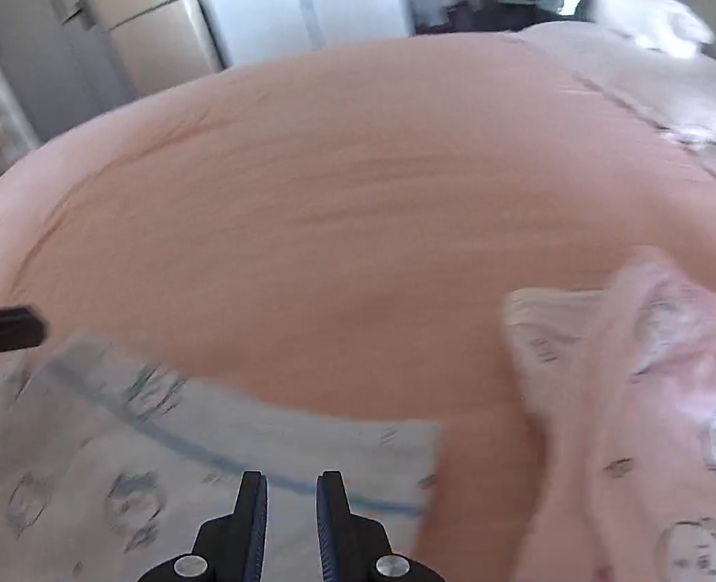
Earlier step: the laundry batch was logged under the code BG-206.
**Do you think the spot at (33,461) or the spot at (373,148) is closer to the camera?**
The spot at (33,461), I think.

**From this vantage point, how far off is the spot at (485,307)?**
8.9 inches.

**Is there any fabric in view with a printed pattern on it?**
Yes, some of the fabric in view has printed drawings on it.

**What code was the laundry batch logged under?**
The laundry batch was logged under the code BG-206.

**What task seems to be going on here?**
The gripper seems to be handling or folding clothes or cloths laid out on a bed.

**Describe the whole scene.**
A gripper with two dark fingers is held over a surface covered in peach-pink cloth, which looks like a bed. A white printed cloth with a blue stripe lies in front at the left, and a pink printed cloth lies at the right. Pale cabinet-like panels and a white fabric edge can be seen in the blurry background.

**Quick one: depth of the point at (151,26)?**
Approximately 56.9 inches.

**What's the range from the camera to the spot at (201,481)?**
Roughly 6.5 inches from the viewpoint.

